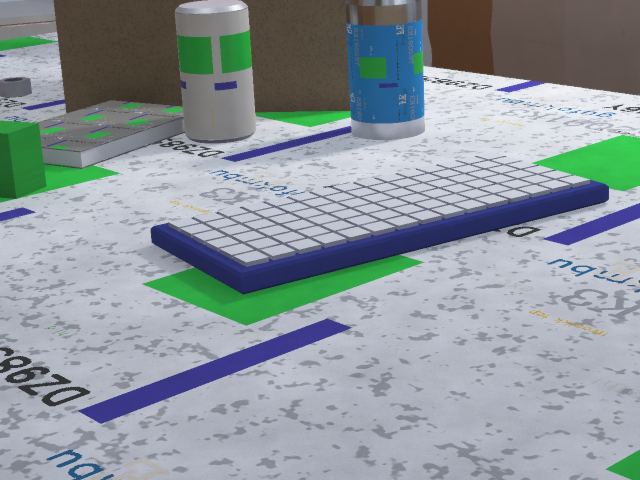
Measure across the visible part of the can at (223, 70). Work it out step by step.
Real span ~ 6.5 cm
Endpoints: (180, 74), (251, 69)
Span in the image = sqrt((251 - 180)**2 + (74 - 69)**2) = 71 px
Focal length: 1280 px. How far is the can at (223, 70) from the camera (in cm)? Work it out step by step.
Distance = focal length * real span / span in the image = 1280 * 6.5 / 71 = 117.2 cm
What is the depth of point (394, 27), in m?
1.108
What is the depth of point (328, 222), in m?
0.852
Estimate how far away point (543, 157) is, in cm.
105.1
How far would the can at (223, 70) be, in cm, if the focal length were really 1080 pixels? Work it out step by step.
Distance = focal length * real span / span in the image = 1080 * 6.5 / 71 = 98.9 cm
